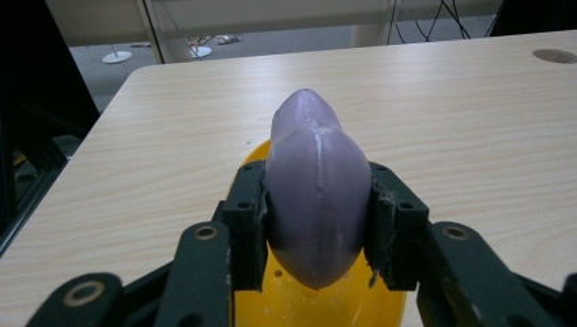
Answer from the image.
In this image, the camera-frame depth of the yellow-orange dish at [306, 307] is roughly 14.6 centimetres.
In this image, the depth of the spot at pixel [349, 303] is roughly 14.7 centimetres.
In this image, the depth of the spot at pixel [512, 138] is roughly 26.1 centimetres.
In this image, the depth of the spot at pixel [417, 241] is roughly 7.4 centimetres.
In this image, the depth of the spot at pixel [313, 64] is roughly 38.0 centimetres.
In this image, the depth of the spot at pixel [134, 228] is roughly 18.7 centimetres.
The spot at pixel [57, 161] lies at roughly 98.3 centimetres from the camera.
